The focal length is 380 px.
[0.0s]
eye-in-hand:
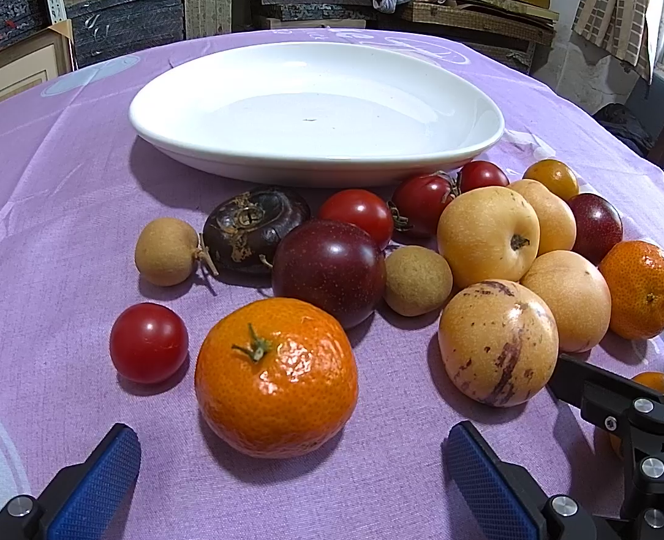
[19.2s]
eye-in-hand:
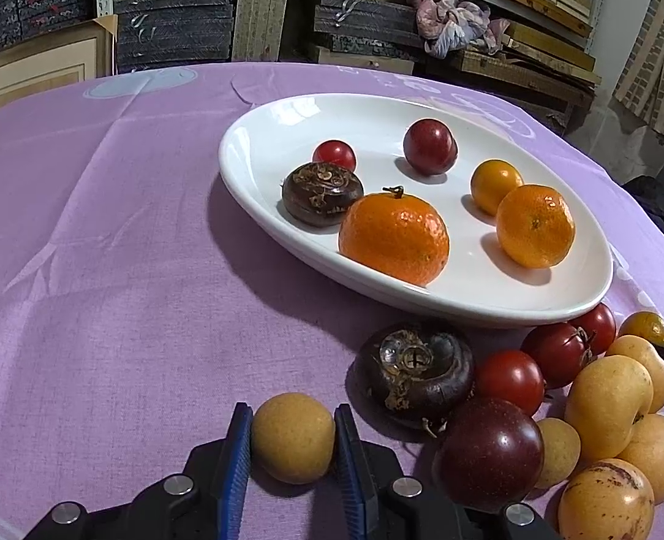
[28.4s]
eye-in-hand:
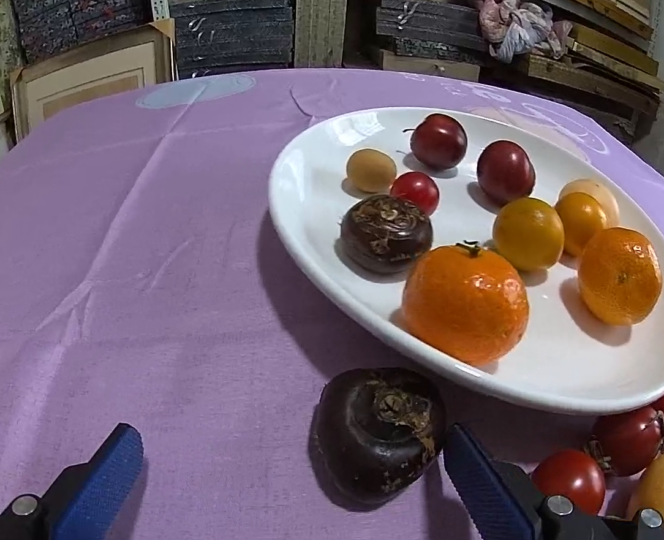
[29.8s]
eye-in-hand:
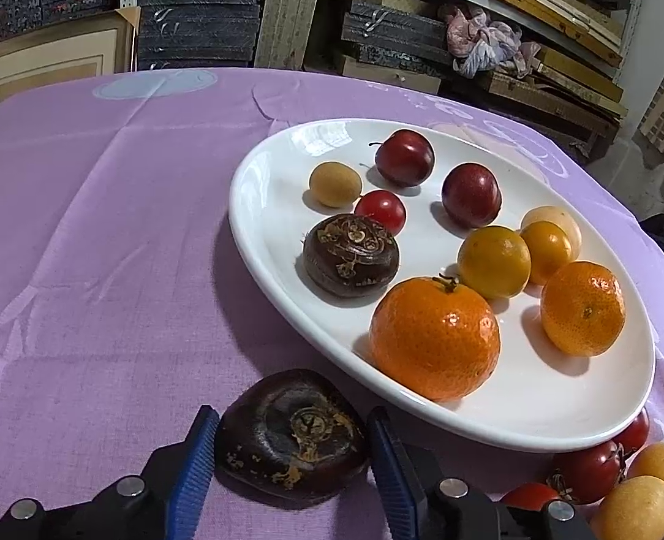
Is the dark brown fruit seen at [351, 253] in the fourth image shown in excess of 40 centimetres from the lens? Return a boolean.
false
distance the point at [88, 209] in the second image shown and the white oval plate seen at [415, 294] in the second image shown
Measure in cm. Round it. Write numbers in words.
twenty centimetres
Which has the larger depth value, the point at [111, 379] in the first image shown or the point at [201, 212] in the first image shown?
the point at [201, 212] in the first image shown
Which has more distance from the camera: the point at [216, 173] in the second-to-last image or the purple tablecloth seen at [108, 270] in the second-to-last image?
the point at [216, 173] in the second-to-last image
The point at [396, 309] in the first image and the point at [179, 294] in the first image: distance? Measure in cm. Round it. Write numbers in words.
nine centimetres
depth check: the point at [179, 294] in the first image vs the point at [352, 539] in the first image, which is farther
the point at [179, 294] in the first image
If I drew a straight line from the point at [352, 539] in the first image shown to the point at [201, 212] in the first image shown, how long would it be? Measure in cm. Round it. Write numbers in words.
sixteen centimetres
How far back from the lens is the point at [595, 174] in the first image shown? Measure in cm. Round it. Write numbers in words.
twenty-eight centimetres
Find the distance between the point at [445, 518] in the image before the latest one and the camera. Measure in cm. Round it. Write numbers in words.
ten centimetres
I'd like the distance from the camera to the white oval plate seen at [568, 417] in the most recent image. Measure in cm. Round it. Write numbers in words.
thirteen centimetres
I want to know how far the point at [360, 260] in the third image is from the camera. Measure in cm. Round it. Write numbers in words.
seventeen centimetres
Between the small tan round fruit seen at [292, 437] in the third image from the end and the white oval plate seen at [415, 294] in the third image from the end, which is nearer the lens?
the small tan round fruit
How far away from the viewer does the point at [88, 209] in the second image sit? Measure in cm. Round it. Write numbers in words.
twenty centimetres
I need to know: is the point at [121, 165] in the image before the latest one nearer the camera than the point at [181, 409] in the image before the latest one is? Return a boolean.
false
